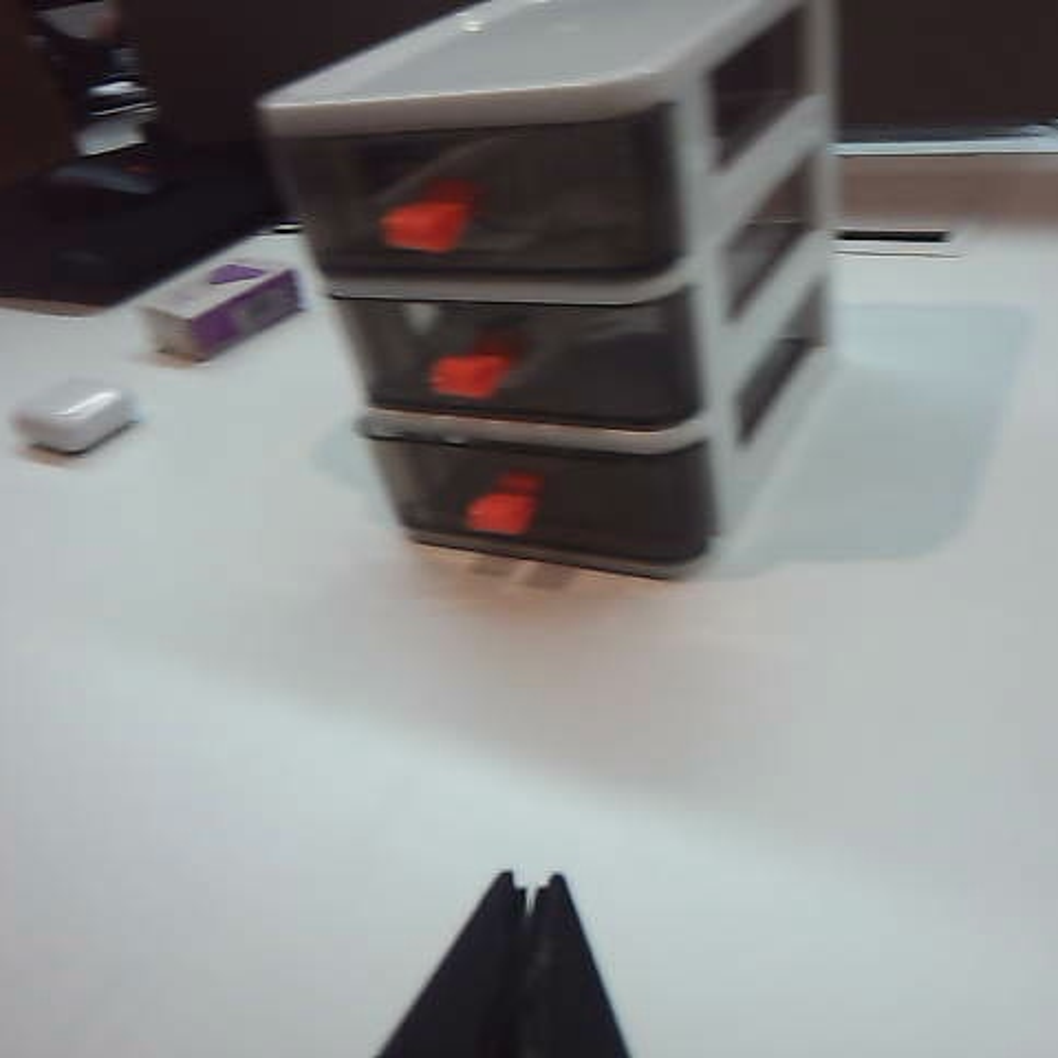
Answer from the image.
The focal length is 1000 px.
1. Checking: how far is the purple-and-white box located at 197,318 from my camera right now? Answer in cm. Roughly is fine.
about 56 cm
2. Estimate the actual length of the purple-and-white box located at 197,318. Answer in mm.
about 87 mm
